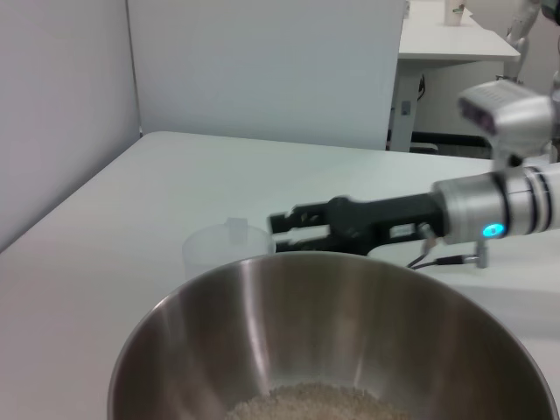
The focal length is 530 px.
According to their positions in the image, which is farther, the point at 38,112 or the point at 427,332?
the point at 38,112

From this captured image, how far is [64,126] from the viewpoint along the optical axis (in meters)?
0.634

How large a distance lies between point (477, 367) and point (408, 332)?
5.1 cm

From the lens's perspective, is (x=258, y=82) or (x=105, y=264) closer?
(x=105, y=264)

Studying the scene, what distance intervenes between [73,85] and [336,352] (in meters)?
0.465

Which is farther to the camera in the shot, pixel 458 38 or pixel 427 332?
pixel 458 38

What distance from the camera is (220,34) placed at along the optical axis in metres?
0.766

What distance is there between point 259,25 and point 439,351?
550mm

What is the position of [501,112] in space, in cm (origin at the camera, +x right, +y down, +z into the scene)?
(17.1, -7.5, 40.5)

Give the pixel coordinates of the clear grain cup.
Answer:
(227,250)

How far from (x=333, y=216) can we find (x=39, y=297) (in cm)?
26.6

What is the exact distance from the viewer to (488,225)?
0.437 metres

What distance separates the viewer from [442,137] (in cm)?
234.3

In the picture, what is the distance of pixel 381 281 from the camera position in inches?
14.37

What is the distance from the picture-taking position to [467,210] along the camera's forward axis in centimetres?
43.5

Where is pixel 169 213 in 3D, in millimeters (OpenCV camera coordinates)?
(-118, 2, 603)

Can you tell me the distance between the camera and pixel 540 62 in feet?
7.196

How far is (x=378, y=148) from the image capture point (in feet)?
2.602
